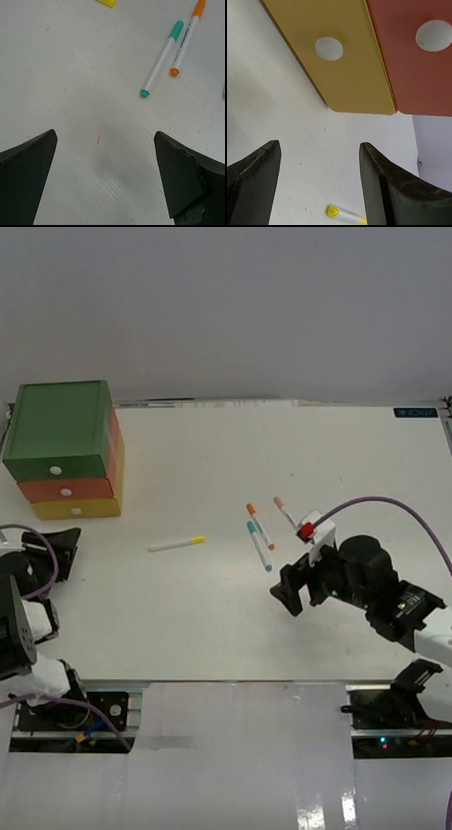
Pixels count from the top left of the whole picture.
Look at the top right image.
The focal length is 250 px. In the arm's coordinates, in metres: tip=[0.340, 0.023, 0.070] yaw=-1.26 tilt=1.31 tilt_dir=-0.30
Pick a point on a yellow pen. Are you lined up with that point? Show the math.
Yellow pen: at (346, 213)
Spot straight below the gripper: (250, 144)
Error right in the picture: about 0.171 m
Error up in the picture: about -0.101 m
Picture right, in the arm's axes = (cos(yaw), sin(yaw)) = (cos(-1.26), sin(-1.26)) = (0.306, -0.952)
Picture up, in the arm's axes = (-sin(yaw), cos(yaw)) = (0.952, 0.306)
Move = error right * picture right + error up * picture up = 0.171 * (0.306, -0.952) + (-0.101) * (0.952, 0.306) = (-0.044, -0.194) m
New position = tip + move = (0.340, 0.023) + (-0.044, -0.194) = (0.296, -0.171) m
Length of the move = sqrt((-0.044)^2 + (-0.194)^2) = 0.199 m
Lined up (within 0.02 m)? 0.199 >= 0.02, so no
